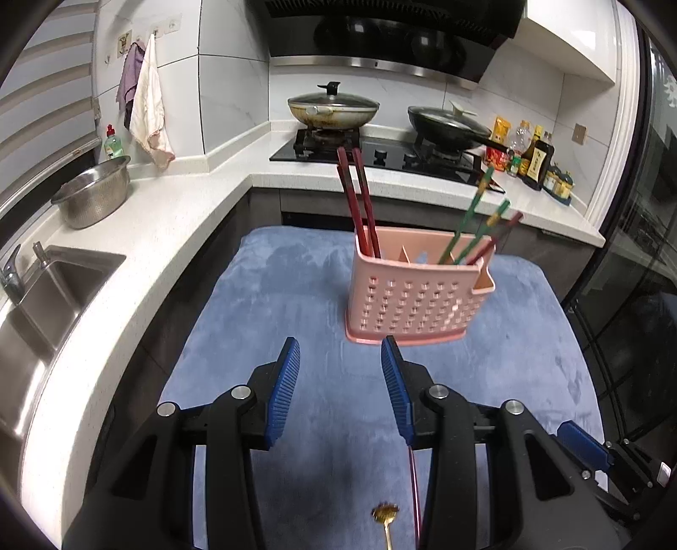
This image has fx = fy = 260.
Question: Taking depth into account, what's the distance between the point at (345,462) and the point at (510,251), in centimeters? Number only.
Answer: 82.1

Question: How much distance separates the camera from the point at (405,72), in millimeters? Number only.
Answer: 813

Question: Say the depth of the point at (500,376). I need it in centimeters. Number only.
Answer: 31.1

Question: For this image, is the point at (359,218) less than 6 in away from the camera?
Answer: no

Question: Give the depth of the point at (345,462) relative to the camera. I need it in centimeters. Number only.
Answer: 23.1

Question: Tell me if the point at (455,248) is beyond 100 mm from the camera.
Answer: yes

